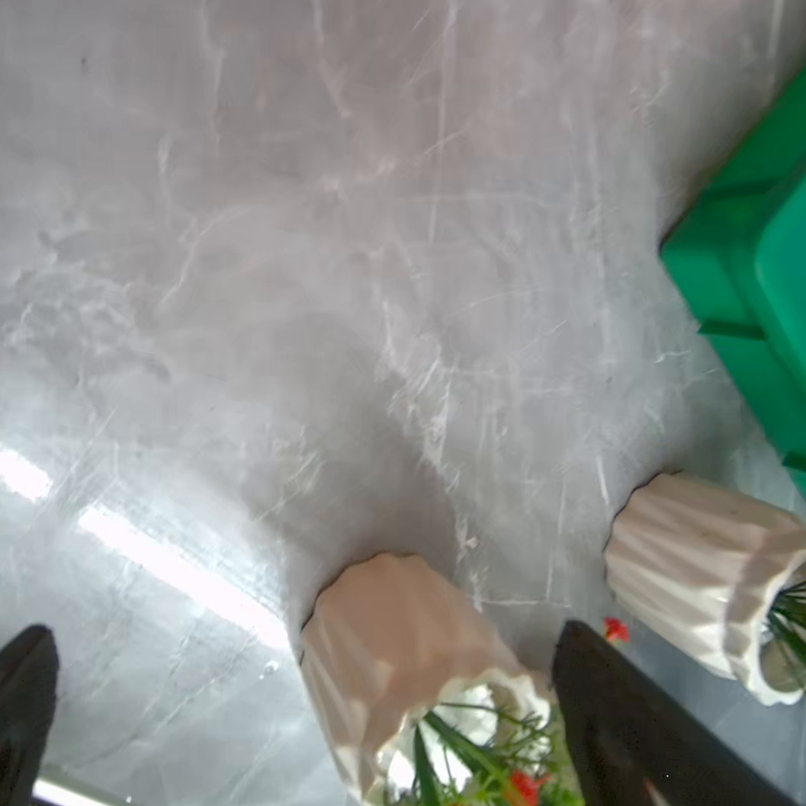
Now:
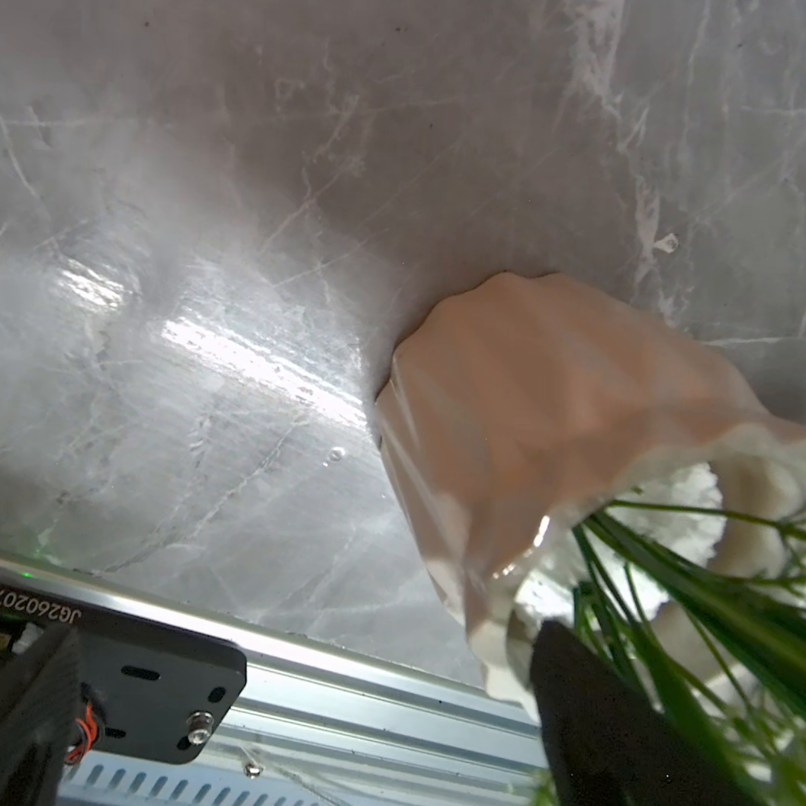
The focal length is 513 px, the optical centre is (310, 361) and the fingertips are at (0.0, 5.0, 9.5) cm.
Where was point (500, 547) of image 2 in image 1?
[381, 736]
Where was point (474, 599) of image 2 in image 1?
[366, 772]
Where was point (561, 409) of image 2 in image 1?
[413, 647]
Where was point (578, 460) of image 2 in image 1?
[420, 682]
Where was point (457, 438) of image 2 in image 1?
[357, 660]
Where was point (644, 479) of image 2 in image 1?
[451, 696]
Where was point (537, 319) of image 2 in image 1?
[400, 586]
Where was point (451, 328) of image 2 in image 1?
[353, 586]
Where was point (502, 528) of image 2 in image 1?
[382, 723]
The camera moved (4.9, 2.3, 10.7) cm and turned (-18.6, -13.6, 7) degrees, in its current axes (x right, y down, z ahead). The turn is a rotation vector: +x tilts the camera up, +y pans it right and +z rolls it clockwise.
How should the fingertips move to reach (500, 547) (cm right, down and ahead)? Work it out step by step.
In image 1: (381, 736)
Lens distortion: small, but non-square pixels can throw off triangulation
Depth: about 10.3 cm
Right of the camera: about 3.8 cm
Down from the camera: about 3.5 cm
From the fingertips = (right, down, depth) - fingertips = (3.8, 3.5, 10.3) - (0.0, 5.0, 9.5) = (3.8, -1.5, 0.8) cm
Is that point where the fingertips would close? maybe
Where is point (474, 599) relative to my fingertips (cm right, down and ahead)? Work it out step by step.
In image 1: (366, 772)
Lens distortion: small, but non-square pixels can throw off triangulation
Depth: about 11.0 cm
Right of the camera: about 3.5 cm
Down from the camera: about 4.8 cm
From the fingertips = (right, down, depth) - fingertips = (3.5, 4.8, 11.0) - (0.0, 5.0, 9.5) = (3.5, -0.2, 1.5) cm
Is that point where the fingertips would close? maybe
